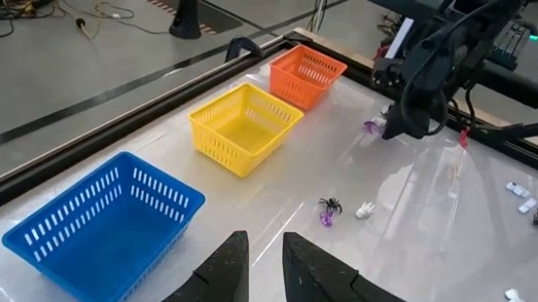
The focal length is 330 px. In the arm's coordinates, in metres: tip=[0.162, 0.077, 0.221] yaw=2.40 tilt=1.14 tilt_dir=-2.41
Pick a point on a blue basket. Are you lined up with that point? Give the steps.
Blue basket: at (100, 235)
Going straight down, the gripper lands: below the image
Error right in the image ≈ -0.112 m
Error up in the image ≈ 0.152 m
Image right, in the arm's axes = (cos(yaw), sin(yaw)) = (cos(2.40), sin(2.40)) = (-0.737, 0.675)
Image up, in the arm's axes = (-sin(yaw), cos(yaw)) = (-0.675, -0.737)
Move = error right × image right + error up × image up = -0.112 × (-0.737, 0.675) + 0.152 × (-0.675, -0.737) = (-0.020, -0.188) m
Goal = tip + move = (0.162, 0.077) + (-0.020, -0.188) = (0.142, -0.111) m
Distance to move = √((-0.020)² + (-0.188)²) = 0.189 m
Lined up (within 0.02 m)? 0.189 ≥ 0.02, so no
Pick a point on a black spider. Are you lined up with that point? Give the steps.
Black spider: at (332, 203)
Going straight down, the gripper lands: below the image
Error right in the image ≈ 0.172 m
Error up in the image ≈ 0.249 m
Image right, in the arm's axes = (cos(yaw), sin(yaw)) = (cos(2.40), sin(2.40)) = (-0.737, 0.675)
Image up, in the arm's axes = (-sin(yaw), cos(yaw)) = (-0.675, -0.737)
Move = error right × image right + error up × image up = 0.172 × (-0.737, 0.675) + 0.249 × (-0.675, -0.737) = (-0.295, -0.067) m
Goal = tip + move = (0.162, 0.077) + (-0.295, -0.067) = (-0.133, 0.010) m
Distance to move = √((-0.295)² + (-0.067)²) = 0.303 m
Lined up (within 0.02 m)? 0.303 ≥ 0.02, so no
